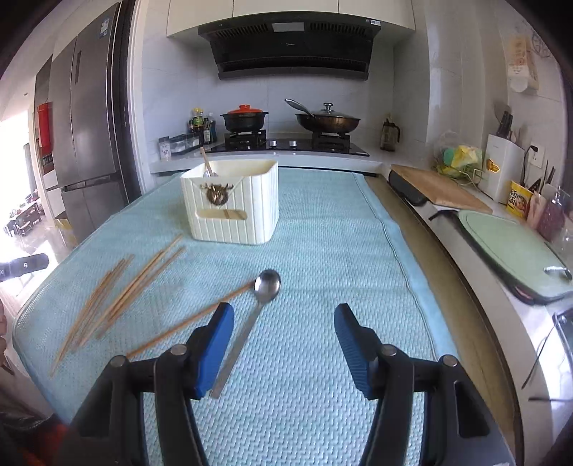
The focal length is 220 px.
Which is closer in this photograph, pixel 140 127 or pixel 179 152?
pixel 140 127

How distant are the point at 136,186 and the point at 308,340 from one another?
40.80 inches

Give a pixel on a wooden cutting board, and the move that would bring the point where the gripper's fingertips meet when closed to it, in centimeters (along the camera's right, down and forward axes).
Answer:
(437, 186), offset (41.0, -19.9, 33.7)

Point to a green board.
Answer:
(509,247)

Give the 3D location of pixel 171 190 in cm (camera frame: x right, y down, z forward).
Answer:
(-38.3, -19.7, 67.1)

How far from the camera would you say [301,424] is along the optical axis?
0.15 metres

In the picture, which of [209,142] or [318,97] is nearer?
[318,97]

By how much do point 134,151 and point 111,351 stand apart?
3.021ft

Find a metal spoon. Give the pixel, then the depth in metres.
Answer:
(267,283), 0.282 metres

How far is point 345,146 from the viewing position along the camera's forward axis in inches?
37.09

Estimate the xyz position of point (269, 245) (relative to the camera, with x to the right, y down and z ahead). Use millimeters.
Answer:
(-25, -5, 393)

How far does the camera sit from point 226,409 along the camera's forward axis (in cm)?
16.2

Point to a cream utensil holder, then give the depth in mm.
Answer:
(233, 204), 348 mm

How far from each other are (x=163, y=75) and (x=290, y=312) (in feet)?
4.14

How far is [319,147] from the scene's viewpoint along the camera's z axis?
95.1cm

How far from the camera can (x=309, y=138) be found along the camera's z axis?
4.043 ft

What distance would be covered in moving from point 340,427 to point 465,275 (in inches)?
12.02

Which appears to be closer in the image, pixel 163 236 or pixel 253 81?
pixel 163 236

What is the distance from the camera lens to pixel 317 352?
8.56 inches

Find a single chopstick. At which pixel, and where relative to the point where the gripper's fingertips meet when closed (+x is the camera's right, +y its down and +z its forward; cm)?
(201, 315), offset (-10.6, 5.0, 12.9)

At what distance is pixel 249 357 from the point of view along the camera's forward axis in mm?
213

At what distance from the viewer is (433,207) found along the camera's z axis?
39.6 centimetres
